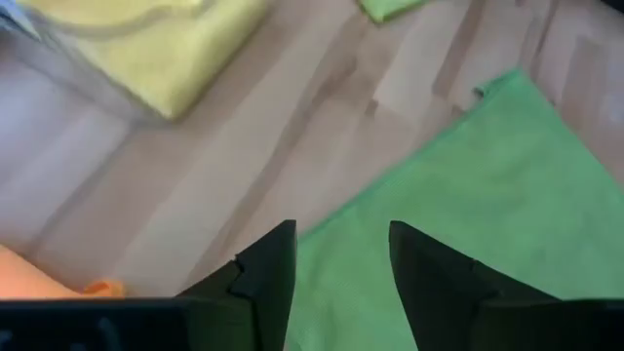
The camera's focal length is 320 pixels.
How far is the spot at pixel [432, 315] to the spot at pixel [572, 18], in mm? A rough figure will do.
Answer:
478 mm.
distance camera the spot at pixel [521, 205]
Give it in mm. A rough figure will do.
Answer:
273 mm.
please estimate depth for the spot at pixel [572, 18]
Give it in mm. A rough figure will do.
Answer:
381 mm.
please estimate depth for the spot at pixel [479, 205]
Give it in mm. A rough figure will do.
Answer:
265 mm.
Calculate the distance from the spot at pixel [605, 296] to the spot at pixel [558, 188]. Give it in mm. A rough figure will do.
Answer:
94 mm.
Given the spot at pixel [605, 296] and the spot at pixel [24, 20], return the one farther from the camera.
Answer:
The spot at pixel [605, 296].
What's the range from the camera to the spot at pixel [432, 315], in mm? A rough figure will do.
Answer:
75 mm.
